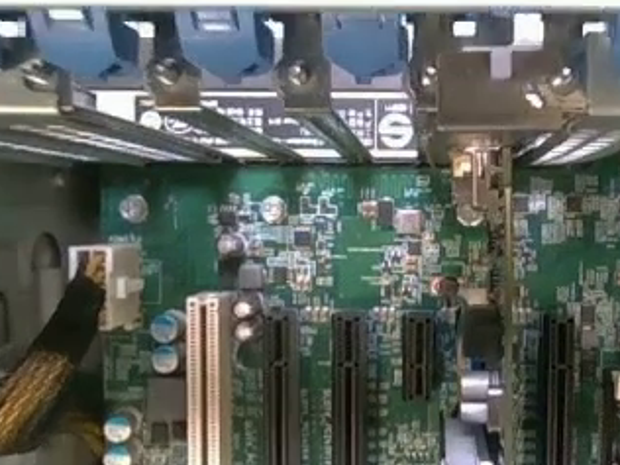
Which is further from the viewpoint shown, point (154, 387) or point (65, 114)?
point (154, 387)

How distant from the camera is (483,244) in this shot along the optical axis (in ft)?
0.740

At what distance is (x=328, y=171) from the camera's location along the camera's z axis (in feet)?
0.761

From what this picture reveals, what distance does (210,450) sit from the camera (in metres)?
0.226

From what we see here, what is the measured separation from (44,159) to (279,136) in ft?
0.228

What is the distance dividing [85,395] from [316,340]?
0.069 meters

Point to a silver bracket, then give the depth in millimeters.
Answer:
[473,99], 117 millimeters

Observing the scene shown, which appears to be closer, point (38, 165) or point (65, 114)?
point (65, 114)

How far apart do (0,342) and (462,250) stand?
4.93 inches

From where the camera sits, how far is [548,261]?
22.2cm

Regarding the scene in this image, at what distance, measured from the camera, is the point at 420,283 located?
0.747ft

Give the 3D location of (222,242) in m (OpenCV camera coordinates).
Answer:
(-0.025, 0.003, 0.236)

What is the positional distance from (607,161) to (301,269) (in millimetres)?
96

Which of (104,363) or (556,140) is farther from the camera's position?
(104,363)

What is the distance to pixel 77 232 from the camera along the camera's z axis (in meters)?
0.242

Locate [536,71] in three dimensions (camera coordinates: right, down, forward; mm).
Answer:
(35, -25, 116)

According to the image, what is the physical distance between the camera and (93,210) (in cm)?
25.2

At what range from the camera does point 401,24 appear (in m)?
0.109
